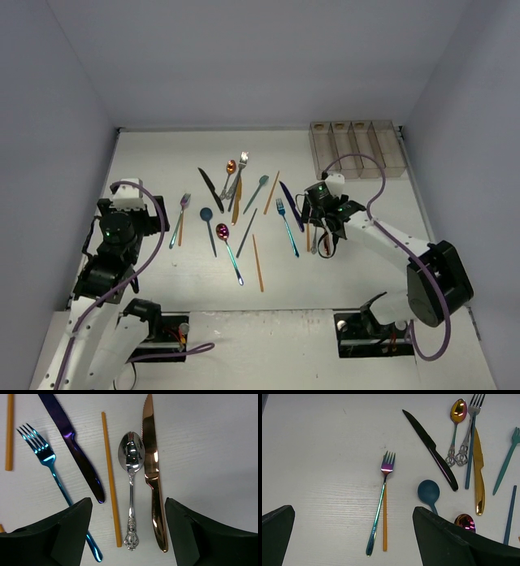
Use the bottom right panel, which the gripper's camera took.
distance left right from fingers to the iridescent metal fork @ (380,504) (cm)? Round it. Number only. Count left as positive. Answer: -4
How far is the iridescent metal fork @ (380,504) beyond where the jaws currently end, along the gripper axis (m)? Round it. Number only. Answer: 0.14
